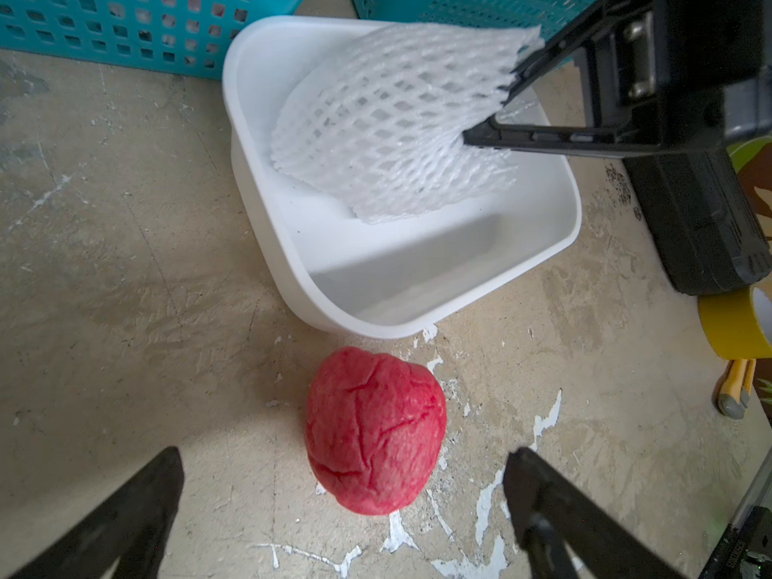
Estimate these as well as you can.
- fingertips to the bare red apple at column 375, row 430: 1.9 inches
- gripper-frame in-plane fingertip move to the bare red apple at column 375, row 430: right: 0.5 inches, down: 1.1 inches
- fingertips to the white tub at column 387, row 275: 6.0 inches
